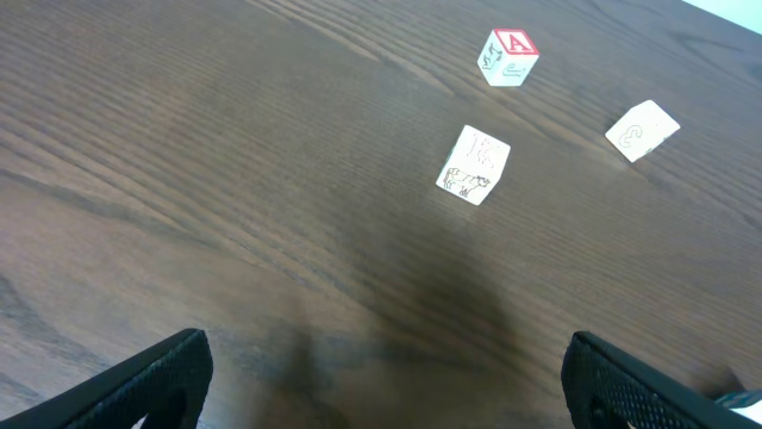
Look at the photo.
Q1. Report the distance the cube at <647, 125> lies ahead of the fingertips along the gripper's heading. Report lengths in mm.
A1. 209 mm

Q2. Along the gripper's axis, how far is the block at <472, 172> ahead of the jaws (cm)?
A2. 13.7 cm

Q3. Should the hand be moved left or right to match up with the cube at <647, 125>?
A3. Right

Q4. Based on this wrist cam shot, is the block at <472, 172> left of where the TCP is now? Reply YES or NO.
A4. NO

